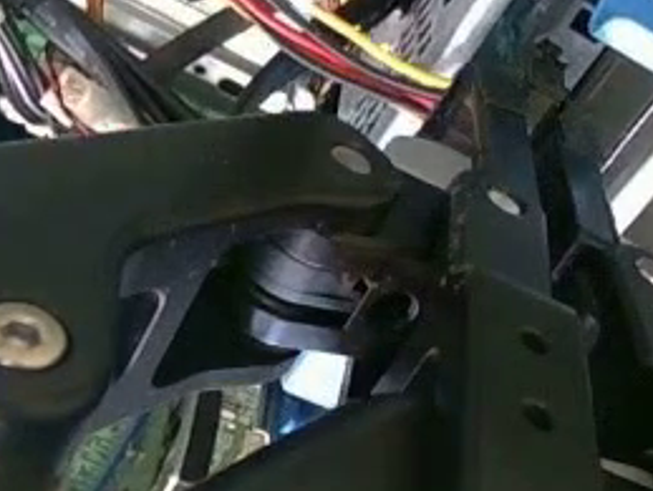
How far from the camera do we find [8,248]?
8.0 centimetres

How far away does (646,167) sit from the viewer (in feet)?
0.54

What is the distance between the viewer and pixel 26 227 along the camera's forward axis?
82mm

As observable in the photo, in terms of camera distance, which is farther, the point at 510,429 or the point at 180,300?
the point at 180,300

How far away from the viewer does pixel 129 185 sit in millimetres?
91

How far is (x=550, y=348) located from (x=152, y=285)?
3.6cm

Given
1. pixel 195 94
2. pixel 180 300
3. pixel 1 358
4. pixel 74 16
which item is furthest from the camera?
pixel 195 94

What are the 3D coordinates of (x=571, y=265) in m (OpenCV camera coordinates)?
(0.032, 0.003, 0.128)

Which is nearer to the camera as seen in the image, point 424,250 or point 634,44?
point 424,250

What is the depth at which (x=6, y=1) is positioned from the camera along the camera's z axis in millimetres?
251

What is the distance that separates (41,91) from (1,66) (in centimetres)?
1.4

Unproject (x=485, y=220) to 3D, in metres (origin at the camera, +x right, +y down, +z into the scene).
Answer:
(0.018, -0.003, 0.110)

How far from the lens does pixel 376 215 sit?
0.357 feet

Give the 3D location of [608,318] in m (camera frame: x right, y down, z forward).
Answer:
(0.033, 0.009, 0.116)

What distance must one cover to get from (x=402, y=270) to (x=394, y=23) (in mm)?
117

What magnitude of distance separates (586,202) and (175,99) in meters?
0.16

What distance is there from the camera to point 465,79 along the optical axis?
152 mm

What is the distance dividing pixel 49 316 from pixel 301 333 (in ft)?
0.12

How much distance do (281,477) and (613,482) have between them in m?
0.03

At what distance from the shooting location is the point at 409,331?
0.11m

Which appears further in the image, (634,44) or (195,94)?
(195,94)

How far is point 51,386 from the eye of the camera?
7.1 centimetres

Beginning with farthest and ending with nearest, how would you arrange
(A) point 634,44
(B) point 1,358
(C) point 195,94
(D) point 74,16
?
(C) point 195,94 → (D) point 74,16 → (A) point 634,44 → (B) point 1,358
